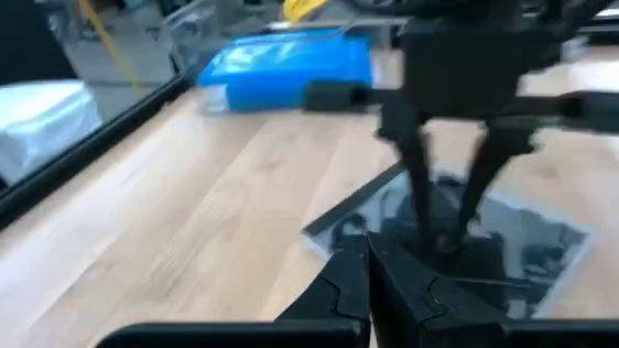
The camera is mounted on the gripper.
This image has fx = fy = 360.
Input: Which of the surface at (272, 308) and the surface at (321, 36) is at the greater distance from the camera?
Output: The surface at (321, 36)
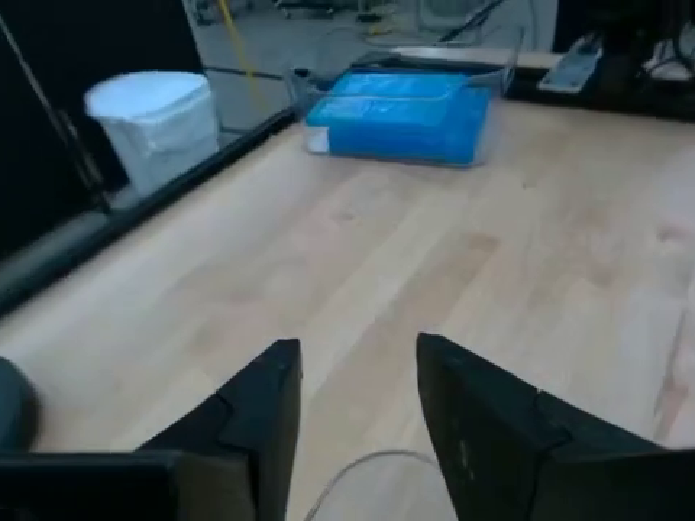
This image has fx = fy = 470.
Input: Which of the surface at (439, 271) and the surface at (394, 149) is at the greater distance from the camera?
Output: The surface at (394, 149)
